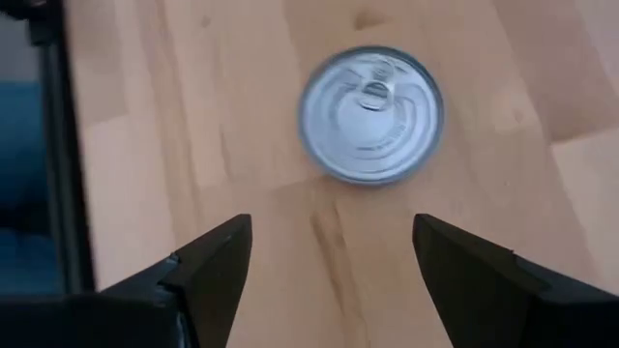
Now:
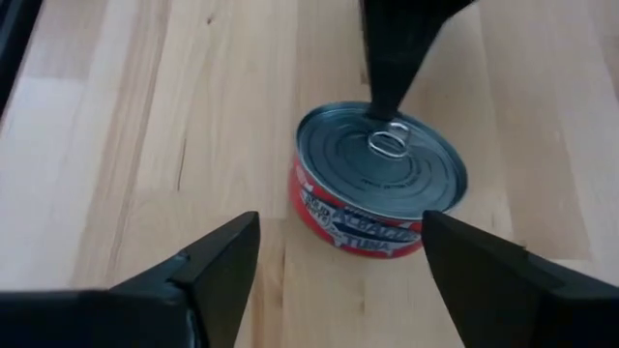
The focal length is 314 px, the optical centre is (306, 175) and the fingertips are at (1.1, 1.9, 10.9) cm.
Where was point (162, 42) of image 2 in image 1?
[174, 56]
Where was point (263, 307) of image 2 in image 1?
[331, 249]
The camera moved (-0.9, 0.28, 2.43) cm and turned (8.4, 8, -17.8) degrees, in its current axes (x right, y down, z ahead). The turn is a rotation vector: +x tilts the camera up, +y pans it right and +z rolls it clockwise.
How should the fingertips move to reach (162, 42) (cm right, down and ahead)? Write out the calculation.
Same point in image 1: (174, 56)
Lens distortion: small
With the camera's turn undone = (174, 56) rotated by (-8.4, -8, 17.8) degrees = (166, 59)
Parallax in y = 59 - 42 = 17 px
Pixels from centre = 59 - 175 = -116 px
Depth = (focal length * move down - pixels from centre * move ahead) / parallax = (314 * 0.28 - (-116) * 2.43) / 17 = (87.92 - (-281.88)) / 17 = 369.8 / 17 = 21.8 cm
Right of the camera = (x - centre x) * depth / focal length = (162 - 306) * 21.8 / 314 = -10.0 cm
Down from the camera = (y - centre y) * depth / focal length = (42 - 175) * 21.8 / 314 = -9.2 cm
From the fingertips = (right, down, depth) - fingertips = (-10.0, -9.2, 21.8) - (1.1, 1.9, 10.9) = (-11.1, -11.1, 10.9) cm
Between the fingers? no
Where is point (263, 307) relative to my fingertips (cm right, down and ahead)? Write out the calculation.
Same point in image 1: (331, 249)
Lens distortion: small, but there's too little parallax to triangulate reliably
Estimated depth ~ 17.7 cm
Right of the camera = (x - centre x) * depth / focal length = (263 - 306) * 17.7 / 314 = -2.4 cm
Down from the camera = (y - centre y) * depth / focal length = (307 - 175) * 17.7 / 314 = 7.4 cm
From the fingertips = (right, down, depth) - fingertips = (-2.4, 7.4, 17.7) - (1.1, 1.9, 10.9) = (-3.5, 5.5, 6.8) cm
Between the fingers? no
